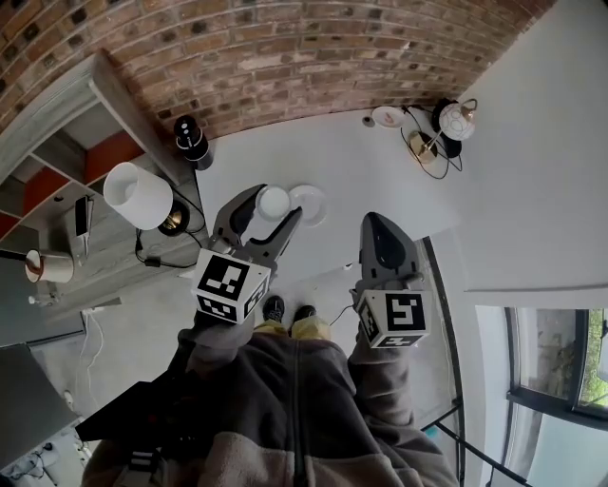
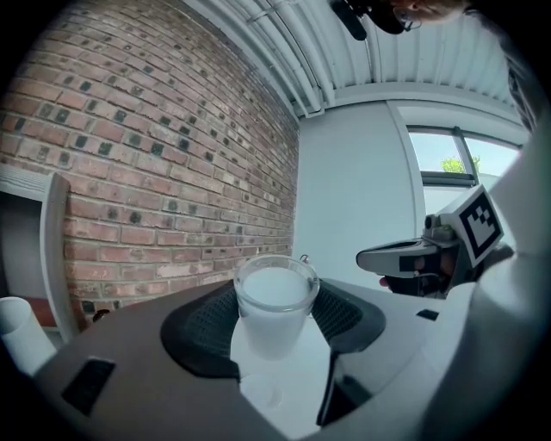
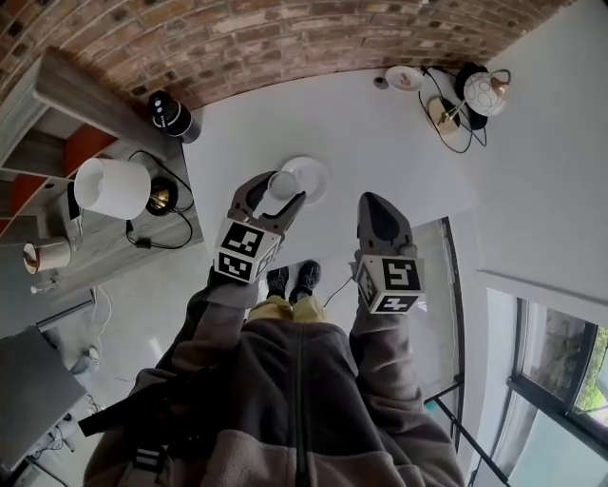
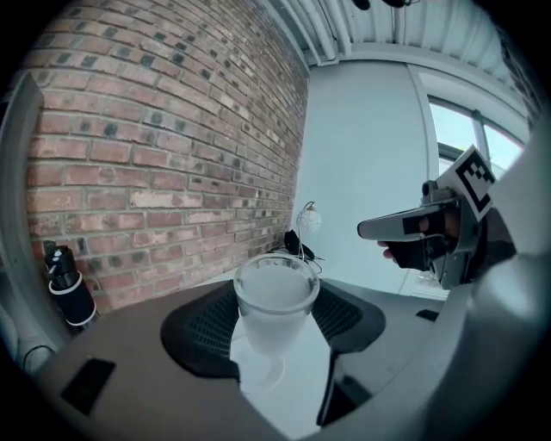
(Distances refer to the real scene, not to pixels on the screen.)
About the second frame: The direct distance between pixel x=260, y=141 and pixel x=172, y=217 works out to 683 millimeters.
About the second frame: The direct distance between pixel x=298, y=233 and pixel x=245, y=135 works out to 923 millimeters.
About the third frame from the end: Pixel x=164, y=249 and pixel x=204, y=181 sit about 299 millimeters from each other.
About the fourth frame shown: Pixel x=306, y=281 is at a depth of 80 millimeters.
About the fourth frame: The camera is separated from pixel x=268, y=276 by 85 millimeters.
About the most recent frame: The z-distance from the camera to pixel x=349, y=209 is 922 millimeters.
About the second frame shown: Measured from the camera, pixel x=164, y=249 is 356 millimeters away.
